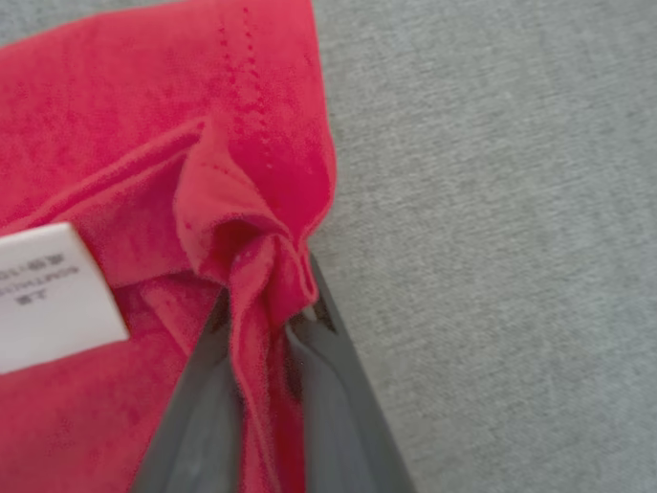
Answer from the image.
Seen from the camera, point (411, 309) lies at a depth of 11.0 cm.
The range from the camera to point (83, 458) is 9.1 cm.
The range from the camera to point (628, 133) is 12.6 cm.
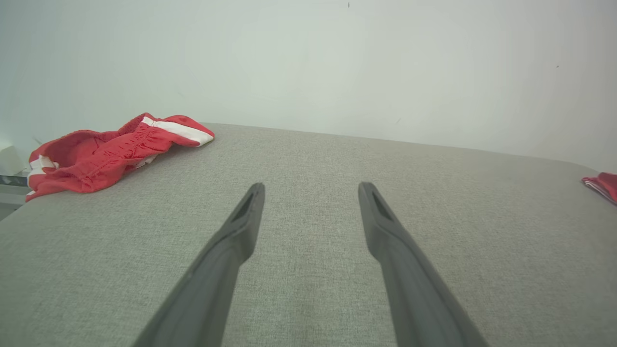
Seen from the camera, the crumpled garment at (122, 153) lies at a depth of 27.8 cm.
The range from the camera to point (54, 192) is 27.2 cm.
The range from the camera to point (472, 220) is 27.7 cm.
